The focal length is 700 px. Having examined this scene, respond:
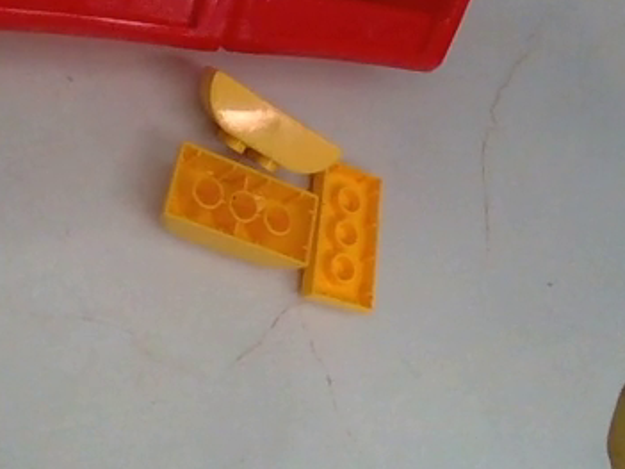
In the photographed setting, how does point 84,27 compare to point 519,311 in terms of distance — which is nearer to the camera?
point 84,27

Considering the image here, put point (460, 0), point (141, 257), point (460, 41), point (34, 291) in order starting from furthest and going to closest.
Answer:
point (460, 41)
point (460, 0)
point (141, 257)
point (34, 291)

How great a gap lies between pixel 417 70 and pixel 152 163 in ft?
0.47

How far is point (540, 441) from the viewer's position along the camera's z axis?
36.8 cm

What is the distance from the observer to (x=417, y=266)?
0.35 m

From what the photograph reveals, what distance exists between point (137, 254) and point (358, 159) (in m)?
0.12

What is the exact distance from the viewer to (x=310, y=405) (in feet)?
0.98

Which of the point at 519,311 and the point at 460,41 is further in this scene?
the point at 460,41

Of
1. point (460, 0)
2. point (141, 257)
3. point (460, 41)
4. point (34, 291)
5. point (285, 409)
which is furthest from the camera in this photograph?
point (460, 41)

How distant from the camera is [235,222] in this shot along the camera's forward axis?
0.904 feet

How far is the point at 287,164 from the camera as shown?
28.8 centimetres

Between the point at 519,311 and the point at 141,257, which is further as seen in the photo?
the point at 519,311

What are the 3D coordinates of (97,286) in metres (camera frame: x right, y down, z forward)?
(-0.081, 0.019, 0.260)

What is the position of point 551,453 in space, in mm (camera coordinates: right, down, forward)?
(117, 107, 370)

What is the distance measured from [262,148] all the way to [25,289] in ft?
0.35

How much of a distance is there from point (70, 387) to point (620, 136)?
0.39 m

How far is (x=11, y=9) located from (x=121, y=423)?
15.3 cm

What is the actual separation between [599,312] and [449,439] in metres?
0.14

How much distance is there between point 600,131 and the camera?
46.5 centimetres

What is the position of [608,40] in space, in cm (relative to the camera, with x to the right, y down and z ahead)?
(20.7, -13.7, 49.9)

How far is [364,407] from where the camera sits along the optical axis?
315 millimetres

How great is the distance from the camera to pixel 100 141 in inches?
10.77

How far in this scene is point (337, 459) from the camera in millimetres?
302
